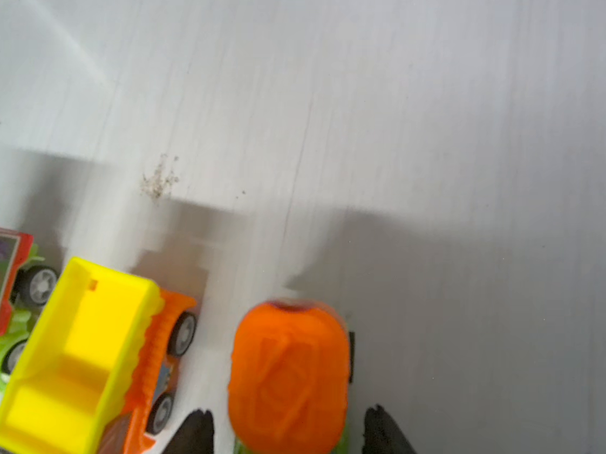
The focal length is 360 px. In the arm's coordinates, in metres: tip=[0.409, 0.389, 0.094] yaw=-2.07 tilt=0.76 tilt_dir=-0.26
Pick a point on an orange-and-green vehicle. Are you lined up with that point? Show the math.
Orange-and-green vehicle: at (288, 377)
Spot straight below the gripper: (284, 424)
Offset right in the picture ~ 0.007 m
Offset up in the picture ~ 0.014 m
Picture right, in the arm's axes = (cos(yaw), sin(yaw)) = (cos(-2.07), sin(-2.07)) = (-0.479, -0.878)
Picture up, in the arm's axes = (-sin(yaw), cos(yaw)) = (0.878, -0.479)
Move = offset right * picture right + offset up * picture up = 0.007 * (-0.479, -0.878) + 0.014 * (0.878, -0.479) = (0.009, -0.013) m
New position = tip + move = (0.409, 0.389) + (0.009, -0.013) = (0.418, 0.376) m
Distance to move = sqrt(0.009**2 + (-0.013)**2) = 0.016 m
Lined up (within 0.02 m)? 0.016 < 0.02, so yes
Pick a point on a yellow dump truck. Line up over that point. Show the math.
Yellow dump truck: at (83, 360)
Spot straight below the gripper: (284, 424)
Offset right in the picture ~ -0.048 m
Offset up in the picture ~ 0.015 m
Picture right, in the arm's axes = (cos(yaw), sin(yaw)) = (cos(-2.07), sin(-2.07)) = (-0.479, -0.878)
Picture up, in the arm's axes = (-sin(yaw), cos(yaw)) = (0.878, -0.479)
Move = offset right * picture right + offset up * picture up = -0.048 * (-0.479, -0.878) + 0.015 * (0.878, -0.479) = (0.036, 0.035) m
New position = tip + move = (0.409, 0.389) + (0.036, 0.035) = (0.445, 0.424) m
Distance to move = sqrt(0.036**2 + 0.035**2) = 0.050 m
Lined up to begin with (within 0.02 m)? 0.050 >= 0.02, so no
